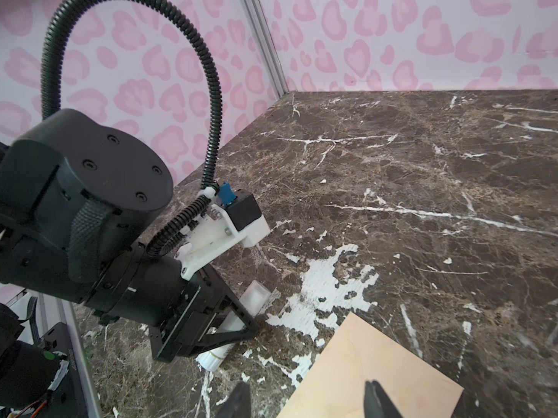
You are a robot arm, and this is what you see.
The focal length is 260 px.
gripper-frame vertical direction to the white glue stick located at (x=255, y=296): down
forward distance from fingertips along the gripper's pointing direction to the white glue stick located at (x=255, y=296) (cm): 16
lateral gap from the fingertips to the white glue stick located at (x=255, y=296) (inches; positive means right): -2
